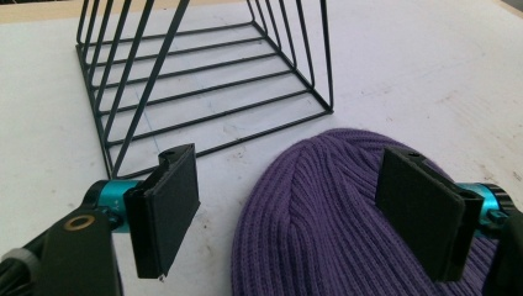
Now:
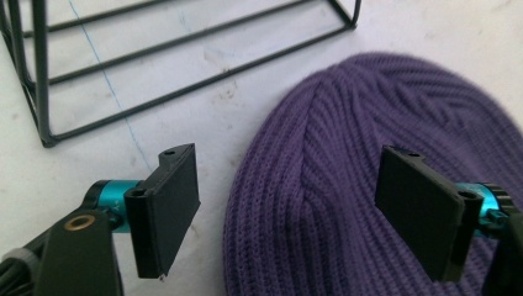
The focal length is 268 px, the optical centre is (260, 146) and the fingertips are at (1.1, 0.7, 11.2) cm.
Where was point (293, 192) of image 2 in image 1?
[282, 216]
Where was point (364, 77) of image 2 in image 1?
[335, 143]
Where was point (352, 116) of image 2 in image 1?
[327, 170]
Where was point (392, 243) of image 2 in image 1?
[360, 263]
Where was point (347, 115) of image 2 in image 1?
[323, 169]
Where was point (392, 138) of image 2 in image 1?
[357, 186]
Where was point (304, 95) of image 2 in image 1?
[292, 154]
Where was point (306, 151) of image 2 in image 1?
[293, 190]
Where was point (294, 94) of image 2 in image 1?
[285, 154]
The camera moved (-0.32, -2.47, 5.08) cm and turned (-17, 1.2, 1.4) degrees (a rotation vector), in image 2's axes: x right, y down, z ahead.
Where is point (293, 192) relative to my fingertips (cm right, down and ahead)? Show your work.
Same point in image 1: (282, 216)
Lens distortion: small
Without the rotation = (282, 216) rotated by (17, -1.2, -1.4) degrees = (276, 134)
Shift in y = 134 - 192 = -58 px
Pixels from centre = 134 - 146 = -12 px
Depth = (focal length * move down - pixels from centre * move ahead) / shift = (268 * (-2.47) - (-12) * 5.08) / (-58) = (-661.96 - (-60.96)) / (-58) = -601 / (-58) = 10.4 cm
Right of the camera = (x - centre x) * depth / focal length = (293 - 260) * 10.4 / 268 = 1.3 cm
Down from the camera = (y - centre y) * depth / focal length = (192 - 146) * 10.4 / 268 = 1.8 cm
Offset = (right, down, depth) - fingertips = (1.3, 1.8, 10.4) - (1.1, 0.7, 11.2) = (0.2, 1.1, -0.8) cm
Between the fingers? yes
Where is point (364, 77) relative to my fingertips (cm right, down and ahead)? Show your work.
Same point in image 1: (335, 143)
Lens distortion: small
Without the rotation = (335, 143) rotated by (17, -1.2, -1.4) degrees = (331, 59)
Shift in x = 331 - 364 = -33 px
Pixels from centre = 331 - 260 = 71 px
Depth = (focal length * move right - pixels from centre * move ahead) / shift = (268 * (-0.32) - 71 * 5.08) / (-33) = (-85.76 - 360.68) / (-33) = -446.44 / (-33) = 13.5 cm
Right of the camera = (x - centre x) * depth / focal length = (364 - 260) * 13.5 / 268 = 5.2 cm
Down from the camera = (y - centre y) * depth / focal length = (77 - 146) * 13.5 / 268 = -3.5 cm
Offset = (right, down, depth) - fingertips = (5.2, -3.5, 13.5) - (1.1, 0.7, 11.2) = (4.1, -4.2, 2.3) cm
Between the fingers? no
